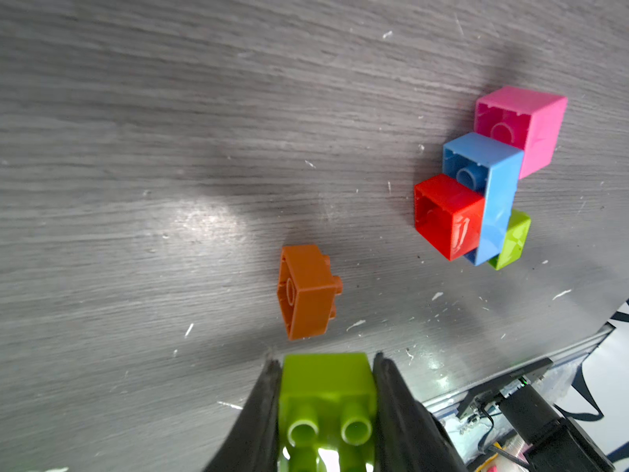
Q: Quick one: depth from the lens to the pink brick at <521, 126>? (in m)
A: ~0.114 metres
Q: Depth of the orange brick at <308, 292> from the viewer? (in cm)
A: ~11.3 centimetres
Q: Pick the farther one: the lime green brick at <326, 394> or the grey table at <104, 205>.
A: the grey table
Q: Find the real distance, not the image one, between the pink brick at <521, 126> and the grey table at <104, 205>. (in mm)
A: ~174 millimetres
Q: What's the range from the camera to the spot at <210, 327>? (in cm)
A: ~14.8 centimetres
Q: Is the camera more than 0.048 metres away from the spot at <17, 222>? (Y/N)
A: Y
